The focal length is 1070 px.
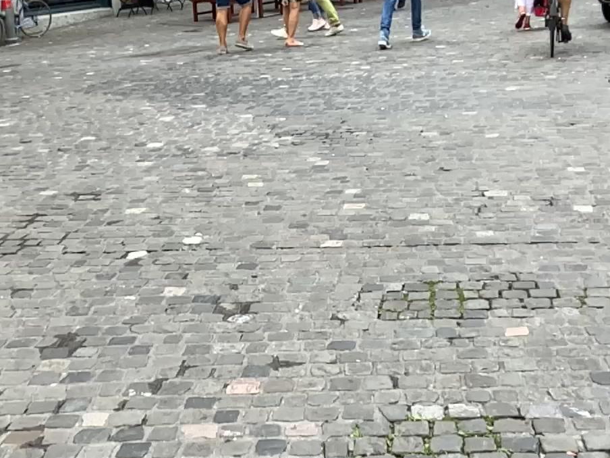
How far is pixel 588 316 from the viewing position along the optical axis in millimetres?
3776

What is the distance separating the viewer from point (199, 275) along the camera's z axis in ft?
14.5

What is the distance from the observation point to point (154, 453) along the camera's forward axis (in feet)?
9.86

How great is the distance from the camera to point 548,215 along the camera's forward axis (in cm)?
499

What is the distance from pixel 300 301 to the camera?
4082mm

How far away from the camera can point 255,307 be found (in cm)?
406

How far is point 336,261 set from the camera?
4512 mm

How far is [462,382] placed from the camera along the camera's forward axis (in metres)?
3.33

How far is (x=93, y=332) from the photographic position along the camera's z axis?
3.91m
